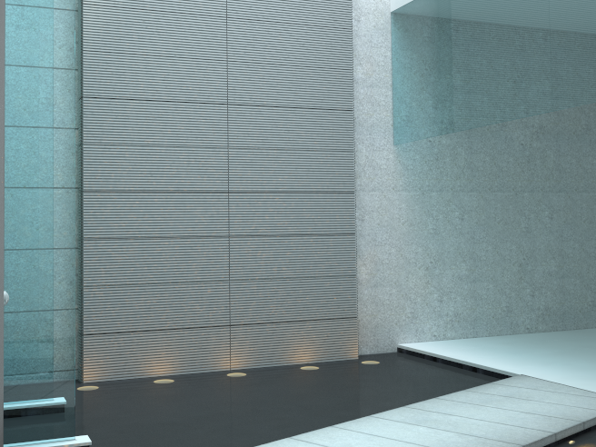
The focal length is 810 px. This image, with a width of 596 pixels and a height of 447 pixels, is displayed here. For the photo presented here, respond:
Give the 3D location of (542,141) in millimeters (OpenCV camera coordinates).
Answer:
(2135, -717, 6953)

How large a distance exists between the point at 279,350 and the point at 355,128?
181 centimetres

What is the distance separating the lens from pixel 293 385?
506 centimetres

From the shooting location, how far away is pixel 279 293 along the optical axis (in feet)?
19.0

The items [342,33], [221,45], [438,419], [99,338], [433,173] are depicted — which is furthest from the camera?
[433,173]

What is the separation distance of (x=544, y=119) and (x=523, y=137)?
28 cm

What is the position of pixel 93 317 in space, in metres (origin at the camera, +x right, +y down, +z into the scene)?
(-1.33, 0.61, 5.31)

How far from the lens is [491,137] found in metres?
6.75

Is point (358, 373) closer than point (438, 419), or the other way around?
point (438, 419)

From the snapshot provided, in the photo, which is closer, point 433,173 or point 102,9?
point 102,9

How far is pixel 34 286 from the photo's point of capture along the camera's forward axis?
353 centimetres

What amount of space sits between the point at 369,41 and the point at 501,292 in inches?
92.8

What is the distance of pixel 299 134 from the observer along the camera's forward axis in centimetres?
587

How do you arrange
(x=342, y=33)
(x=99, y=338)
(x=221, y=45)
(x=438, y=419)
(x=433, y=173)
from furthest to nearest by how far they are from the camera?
(x=433, y=173)
(x=342, y=33)
(x=221, y=45)
(x=99, y=338)
(x=438, y=419)

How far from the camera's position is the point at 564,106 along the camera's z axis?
4.54 m

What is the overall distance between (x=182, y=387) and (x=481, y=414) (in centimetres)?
199

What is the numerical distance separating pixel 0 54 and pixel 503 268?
5.57m

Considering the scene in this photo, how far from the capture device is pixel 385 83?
6369 millimetres

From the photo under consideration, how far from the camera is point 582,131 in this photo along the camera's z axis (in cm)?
712

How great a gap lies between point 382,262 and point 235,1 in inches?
89.8

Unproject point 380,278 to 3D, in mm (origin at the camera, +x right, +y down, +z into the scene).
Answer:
(645, 429, 6320)

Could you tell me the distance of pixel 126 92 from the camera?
541 centimetres
